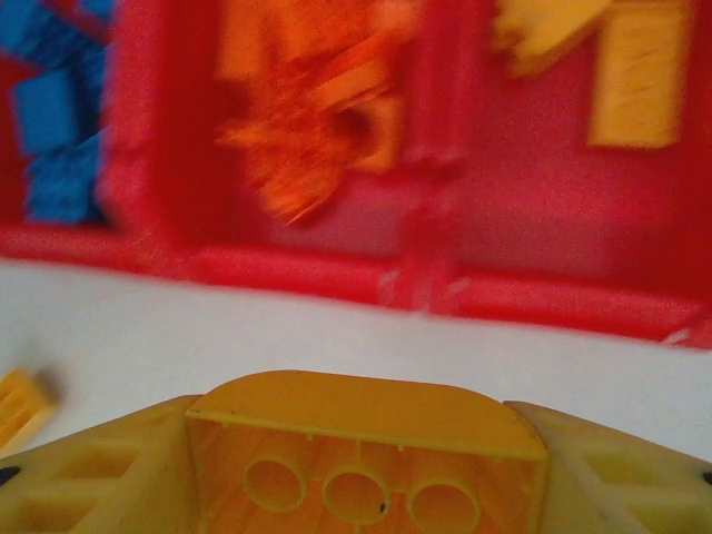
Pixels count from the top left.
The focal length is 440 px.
What's the straight distance from the red tray at 300,272 over to the spot at 515,297?
Answer: 9.3 cm
hey which is further back, the yellow brick at 368,417 or the sorted yellow bricks at 629,83
Answer: the sorted yellow bricks
Find the distance between the spot at 515,297 and the camera.
Answer: 18.0 cm
depth of the red tray at 300,272
Answer: 19.7 cm
what depth is the bench at 223,334 at
Answer: 25.1 cm
Which is more close to camera, the spot at 547,514 or the spot at 641,354?
Answer: the spot at 547,514
